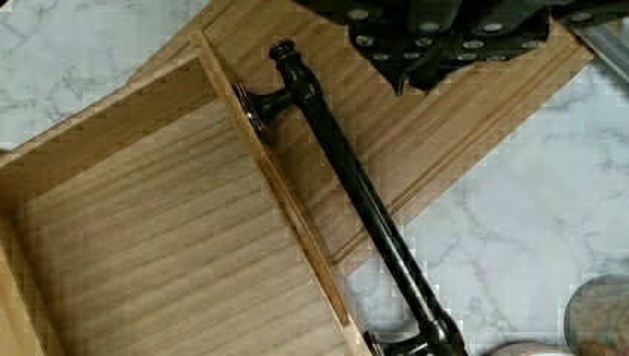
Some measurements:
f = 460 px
Q1. Depth check: which is nearer the camera, point (48, 37) or point (607, 266)?
A1. point (607, 266)

Q2. From the camera, how far is point (181, 340)?
A2. 43.3 centimeters

Q3. Depth estimate for point (214, 24), please.
A3. 46.7 centimeters

Q4. Let me know the depth of point (338, 155).
A4. 37.7 centimeters

Q5. If I'm looking through this camera, how far away is point (598, 278)?
A5. 41.1 centimeters

